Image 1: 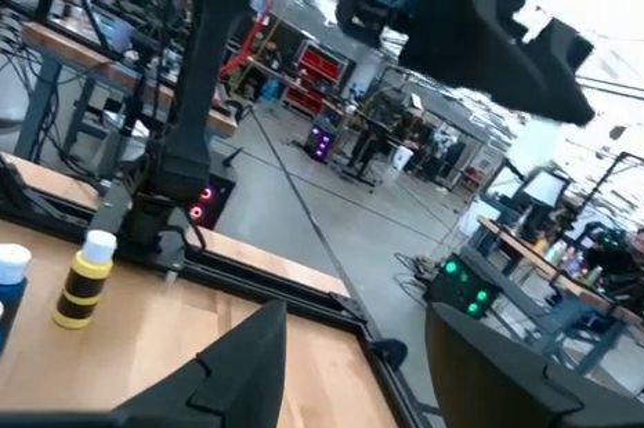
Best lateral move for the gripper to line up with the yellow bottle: left.
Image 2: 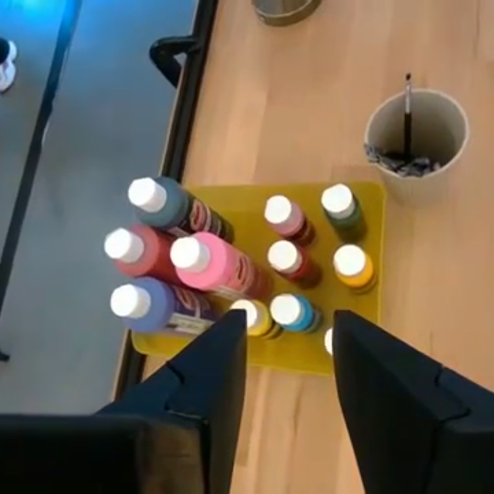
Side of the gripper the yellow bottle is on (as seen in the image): right
